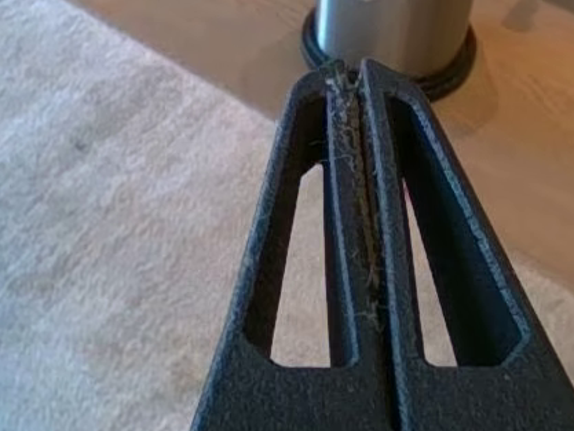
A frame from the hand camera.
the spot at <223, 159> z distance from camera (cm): 108.0
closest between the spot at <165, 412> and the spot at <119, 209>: spot at <165, 412>
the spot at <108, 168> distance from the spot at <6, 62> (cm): 24.3
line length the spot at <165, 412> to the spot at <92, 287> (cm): 16.7
